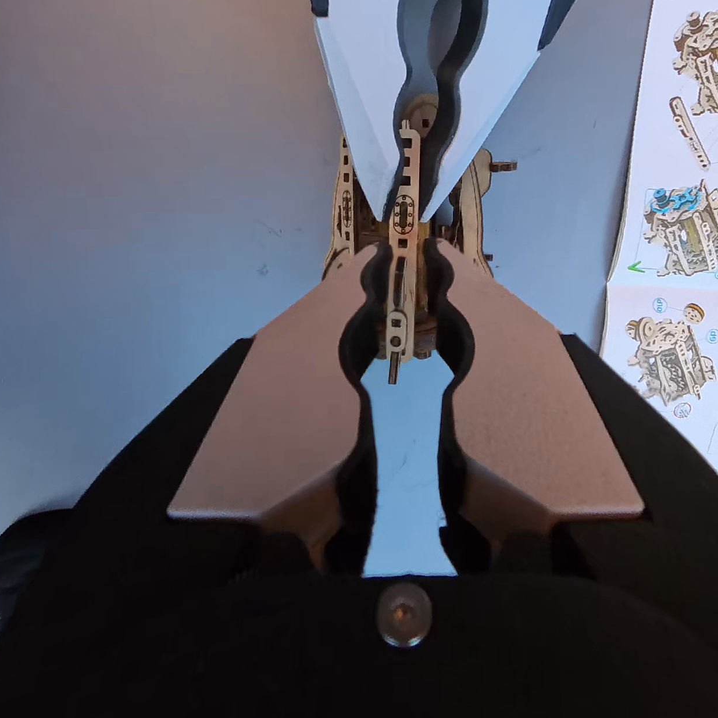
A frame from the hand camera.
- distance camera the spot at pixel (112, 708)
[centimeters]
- 5.2 centimeters
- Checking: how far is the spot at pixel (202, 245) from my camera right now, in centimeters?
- 23.9 centimeters
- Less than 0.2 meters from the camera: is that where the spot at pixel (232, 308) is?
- no
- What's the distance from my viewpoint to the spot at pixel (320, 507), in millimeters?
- 74 millimeters
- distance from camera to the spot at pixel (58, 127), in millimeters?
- 221 millimeters
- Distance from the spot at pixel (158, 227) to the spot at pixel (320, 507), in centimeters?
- 20.7 centimeters
